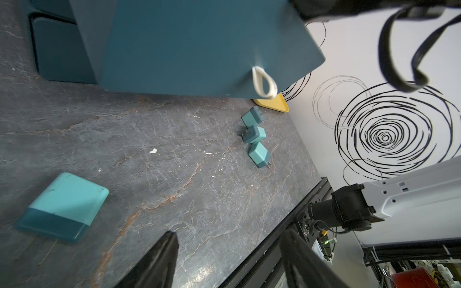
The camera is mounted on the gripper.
Input: Determine if the teal plug at 260,155 is positioned left of the end effector. (Y/N)
Output: N
Input: How far should I advance the hand so its fingertips are level with the teal plug at 260,155?
Output: 10.1 in
